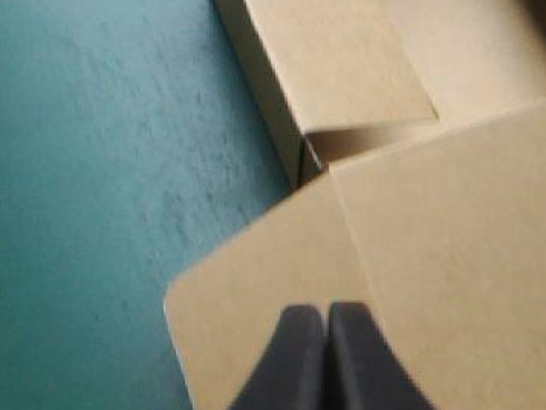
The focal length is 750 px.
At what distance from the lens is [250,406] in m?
0.088

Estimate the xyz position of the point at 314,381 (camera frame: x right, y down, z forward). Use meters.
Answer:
(0.005, 0.021, 0.093)

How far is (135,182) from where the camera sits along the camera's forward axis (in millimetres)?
470

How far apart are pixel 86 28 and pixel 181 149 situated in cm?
11.2

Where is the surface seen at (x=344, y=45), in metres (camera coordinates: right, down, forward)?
(0.040, -0.089, 0.413)

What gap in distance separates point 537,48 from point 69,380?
37.2 centimetres

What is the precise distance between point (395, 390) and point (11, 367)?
37.5cm

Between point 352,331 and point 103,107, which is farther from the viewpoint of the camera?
point 103,107

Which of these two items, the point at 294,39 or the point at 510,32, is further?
the point at 510,32

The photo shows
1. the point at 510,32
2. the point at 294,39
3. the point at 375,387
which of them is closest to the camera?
the point at 375,387

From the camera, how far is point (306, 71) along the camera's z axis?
38.8 cm

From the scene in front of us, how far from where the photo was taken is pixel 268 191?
471 millimetres

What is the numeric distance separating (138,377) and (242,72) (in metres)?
0.205

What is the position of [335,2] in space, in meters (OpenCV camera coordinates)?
(0.036, -0.118, 0.431)

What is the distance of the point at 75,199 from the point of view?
464 millimetres

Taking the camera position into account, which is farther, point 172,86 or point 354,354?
point 172,86

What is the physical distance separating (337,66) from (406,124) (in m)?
0.049

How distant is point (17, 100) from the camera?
19.26 inches

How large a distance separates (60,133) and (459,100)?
261 millimetres

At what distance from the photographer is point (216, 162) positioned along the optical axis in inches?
18.78

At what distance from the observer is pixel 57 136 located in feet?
1.575

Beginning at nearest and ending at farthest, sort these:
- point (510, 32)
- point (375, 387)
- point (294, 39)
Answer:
point (375, 387), point (294, 39), point (510, 32)

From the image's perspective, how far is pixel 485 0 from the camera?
53.4cm
